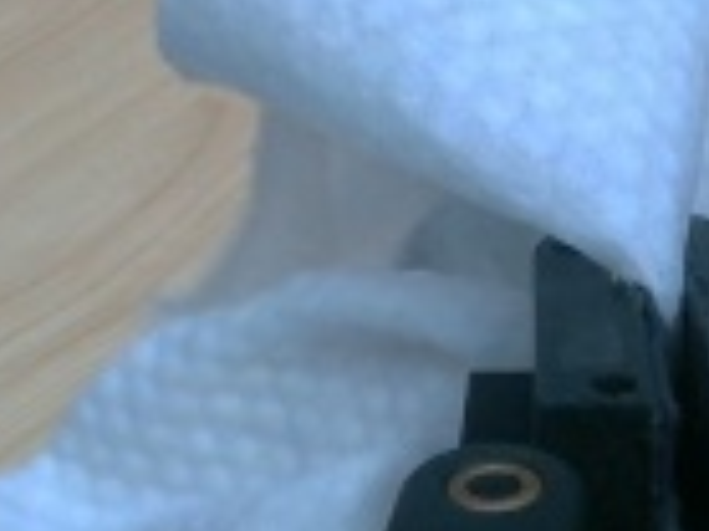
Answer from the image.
At what distance from the camera does the spot at pixel 211,416 appear (millimetres)?
Answer:
about 138 millimetres
The spot at pixel 119,79 is it farther from camera than the white wipe at 446,48? Yes or no?
Answer:
yes
does the spot at pixel 446,319 sit further than 70 millimetres away from the lens
Yes or no?
Answer:
yes
